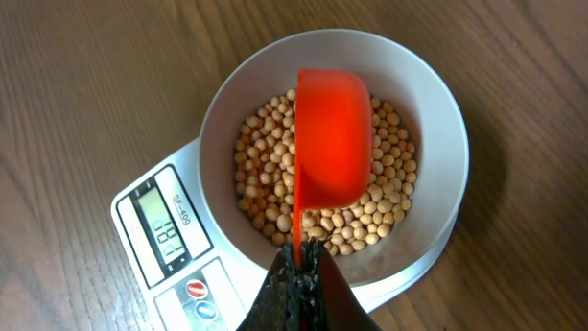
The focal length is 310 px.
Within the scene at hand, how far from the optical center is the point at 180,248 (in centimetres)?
20.6

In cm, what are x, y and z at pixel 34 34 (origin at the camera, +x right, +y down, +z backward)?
(-25.1, -12.7, -29.8)

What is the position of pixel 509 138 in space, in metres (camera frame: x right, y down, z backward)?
(0.145, -0.018, -0.207)

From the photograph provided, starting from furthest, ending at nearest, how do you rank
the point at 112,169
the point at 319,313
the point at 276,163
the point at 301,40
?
1. the point at 112,169
2. the point at 276,163
3. the point at 301,40
4. the point at 319,313

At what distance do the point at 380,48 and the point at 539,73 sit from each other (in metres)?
0.146

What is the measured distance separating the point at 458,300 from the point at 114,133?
282 mm

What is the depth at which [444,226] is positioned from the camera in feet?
0.399

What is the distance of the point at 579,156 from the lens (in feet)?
0.650

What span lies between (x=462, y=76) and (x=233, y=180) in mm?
179

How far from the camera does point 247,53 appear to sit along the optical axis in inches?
10.03

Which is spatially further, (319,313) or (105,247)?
(105,247)

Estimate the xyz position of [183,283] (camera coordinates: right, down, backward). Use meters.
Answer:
(-0.071, 0.076, -0.201)

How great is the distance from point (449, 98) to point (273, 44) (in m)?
0.085

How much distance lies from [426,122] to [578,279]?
140 mm

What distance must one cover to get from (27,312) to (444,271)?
30.1cm

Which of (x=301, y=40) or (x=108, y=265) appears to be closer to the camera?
(x=301, y=40)

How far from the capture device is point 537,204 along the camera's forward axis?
195 mm

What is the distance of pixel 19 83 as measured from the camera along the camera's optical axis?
0.286m

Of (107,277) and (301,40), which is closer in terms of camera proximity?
(301,40)

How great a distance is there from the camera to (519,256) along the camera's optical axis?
0.624 ft

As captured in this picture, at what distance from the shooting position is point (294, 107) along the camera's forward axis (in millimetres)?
182

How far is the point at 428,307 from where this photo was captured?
19.2 centimetres

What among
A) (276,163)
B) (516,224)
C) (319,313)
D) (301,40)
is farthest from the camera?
(516,224)
